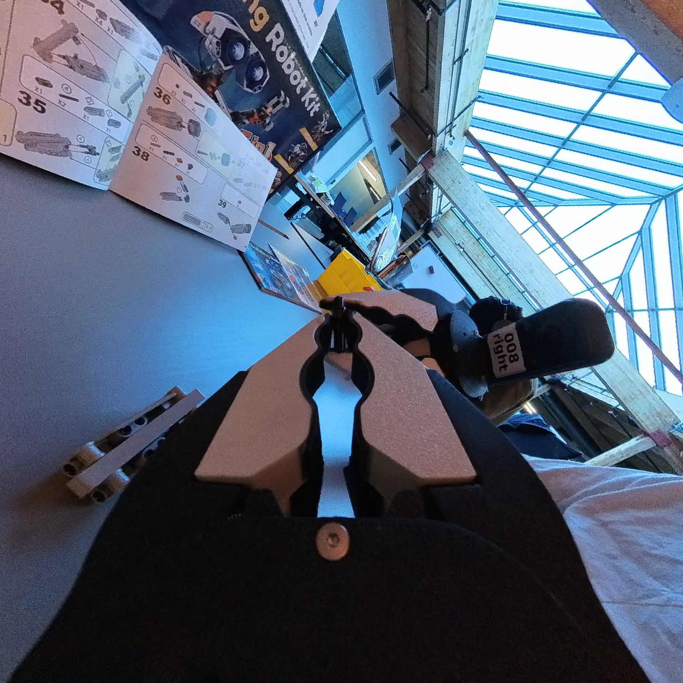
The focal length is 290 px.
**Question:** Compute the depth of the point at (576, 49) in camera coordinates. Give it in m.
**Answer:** 4.010 m

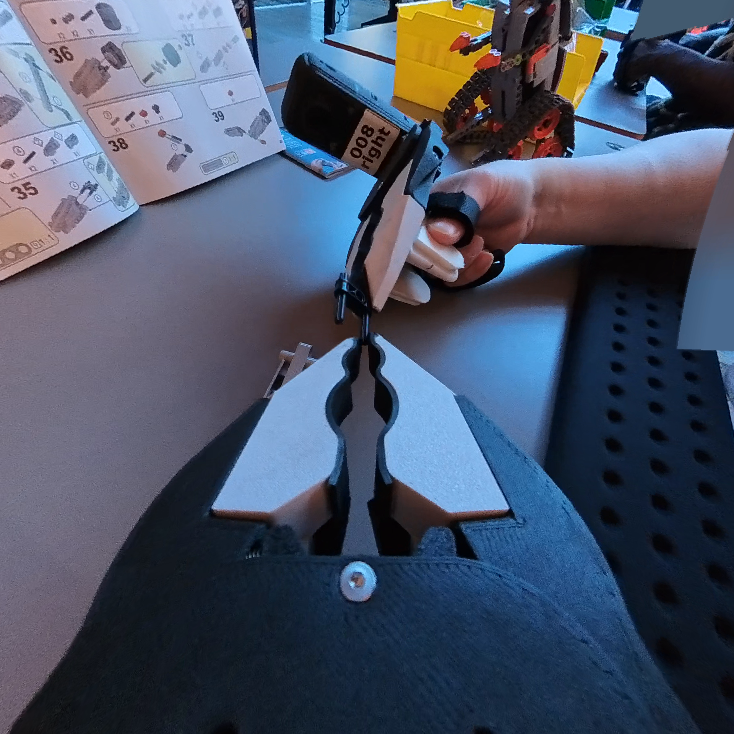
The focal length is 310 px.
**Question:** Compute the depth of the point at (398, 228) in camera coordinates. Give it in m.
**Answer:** 0.156 m

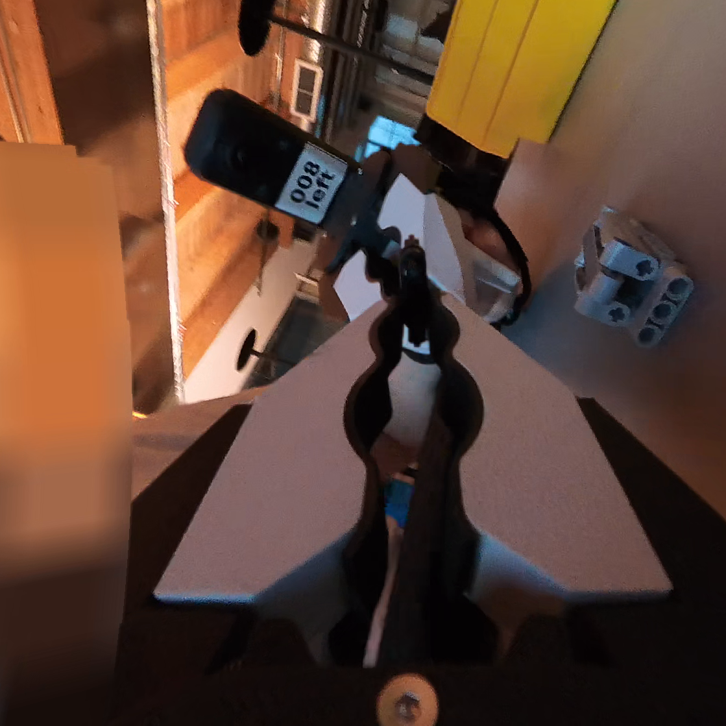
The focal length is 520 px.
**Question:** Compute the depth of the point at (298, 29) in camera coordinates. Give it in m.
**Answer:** 2.557 m

